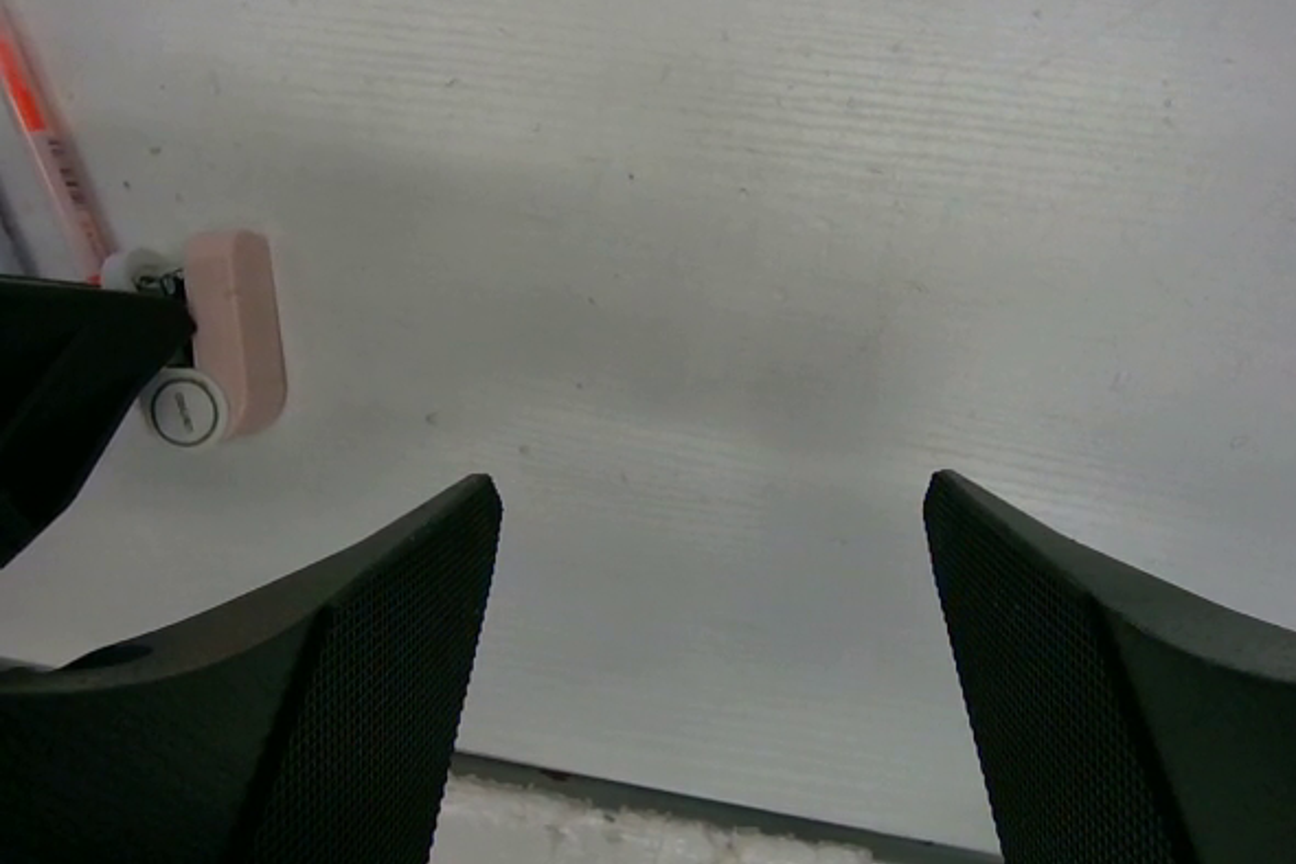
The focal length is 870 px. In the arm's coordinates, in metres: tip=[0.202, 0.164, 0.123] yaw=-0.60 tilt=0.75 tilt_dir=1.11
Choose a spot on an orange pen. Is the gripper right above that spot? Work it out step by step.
Orange pen: at (55, 163)
Where the gripper would land: (762, 382)
Offset right in the image: about -0.220 m
Offset up in the image: about 0.067 m
Image right, in the arm's axes = (cos(yaw), sin(yaw)) = (cos(-0.60), sin(-0.60)) = (0.825, -0.565)
Image up, in the arm's axes = (-sin(yaw), cos(yaw)) = (0.565, 0.825)
Move = offset right * image right + offset up * image up = -0.220 * (0.825, -0.565) + 0.067 * (0.565, 0.825) = (-0.144, 0.180) m
Target = tip + move = (0.202, 0.164) + (-0.144, 0.180) = (0.058, 0.344) m
Length of the move = sqrt((-0.144)^2 + 0.180^2) = 0.231 m
Lined up (within 0.02 m)? 0.231 >= 0.02, so no
